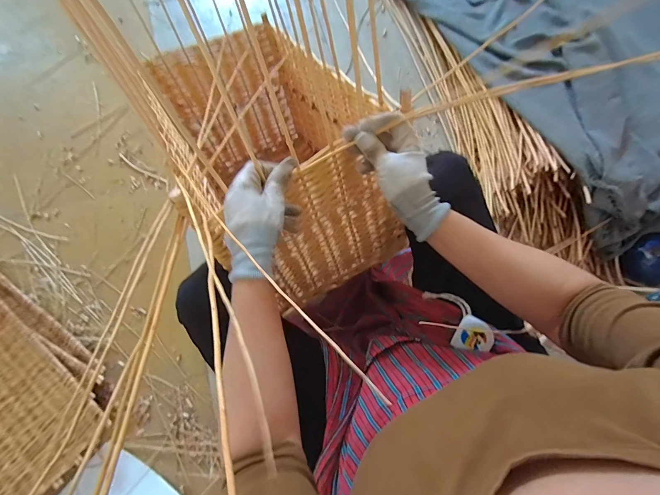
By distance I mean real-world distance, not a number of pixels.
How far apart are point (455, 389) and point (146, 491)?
87.2cm

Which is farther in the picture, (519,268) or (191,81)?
(191,81)

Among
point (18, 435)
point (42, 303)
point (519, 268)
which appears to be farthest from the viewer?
point (42, 303)

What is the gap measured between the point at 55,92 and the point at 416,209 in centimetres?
129.7

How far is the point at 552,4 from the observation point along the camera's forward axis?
94.9cm

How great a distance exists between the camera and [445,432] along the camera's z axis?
0.25m

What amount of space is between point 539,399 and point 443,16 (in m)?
1.20

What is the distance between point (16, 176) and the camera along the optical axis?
0.95 m

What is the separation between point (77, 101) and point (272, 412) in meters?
1.25

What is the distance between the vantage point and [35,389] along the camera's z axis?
78.4cm

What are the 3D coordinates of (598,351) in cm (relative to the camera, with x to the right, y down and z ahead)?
(25.9, 10.1, 30.3)

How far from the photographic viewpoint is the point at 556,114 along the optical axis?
849mm

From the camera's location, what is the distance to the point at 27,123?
996 mm

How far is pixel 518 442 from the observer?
21.3 centimetres

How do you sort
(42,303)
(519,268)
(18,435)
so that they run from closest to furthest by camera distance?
(519,268)
(18,435)
(42,303)

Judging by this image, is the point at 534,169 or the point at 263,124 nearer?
the point at 534,169

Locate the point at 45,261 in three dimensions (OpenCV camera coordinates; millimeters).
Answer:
(-819, 40, 903)

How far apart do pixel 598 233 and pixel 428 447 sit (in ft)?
3.00

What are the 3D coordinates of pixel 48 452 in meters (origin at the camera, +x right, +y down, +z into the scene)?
(-0.675, 0.491, 0.752)

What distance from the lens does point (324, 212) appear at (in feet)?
1.71

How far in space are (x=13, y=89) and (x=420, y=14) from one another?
1.38 meters

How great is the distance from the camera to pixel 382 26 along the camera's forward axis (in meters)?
1.11

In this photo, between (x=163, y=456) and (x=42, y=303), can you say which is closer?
(x=163, y=456)
